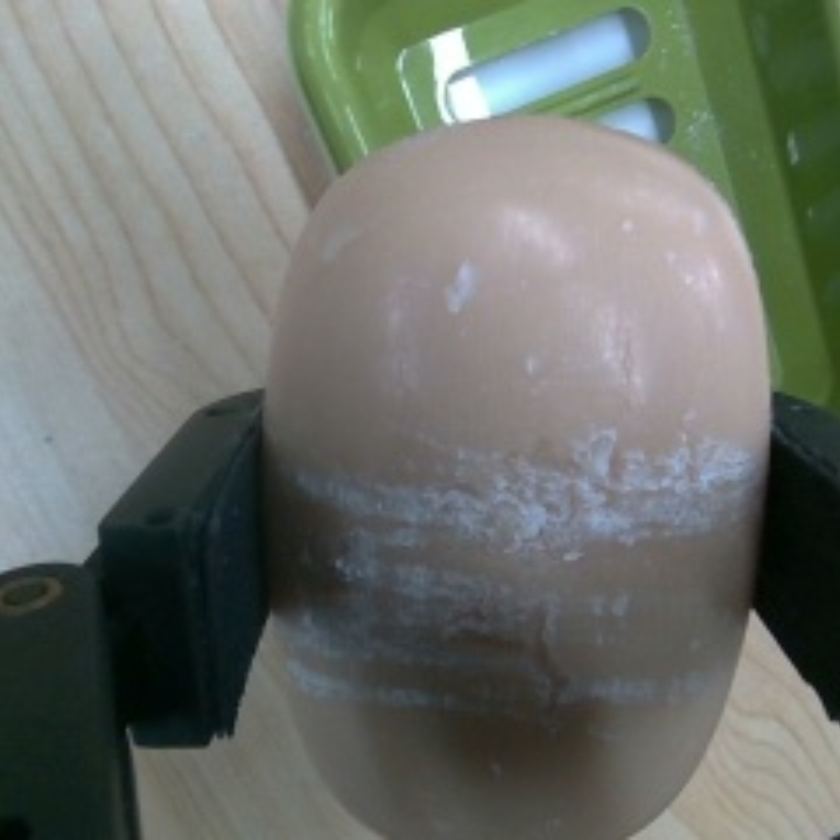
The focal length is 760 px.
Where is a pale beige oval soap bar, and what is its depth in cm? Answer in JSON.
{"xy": [519, 393], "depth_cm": 7.2}
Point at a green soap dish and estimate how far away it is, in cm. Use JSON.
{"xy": [726, 78], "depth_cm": 15.2}
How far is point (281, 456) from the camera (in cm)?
8.3
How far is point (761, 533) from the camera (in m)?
0.089
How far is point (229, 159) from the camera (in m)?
0.151
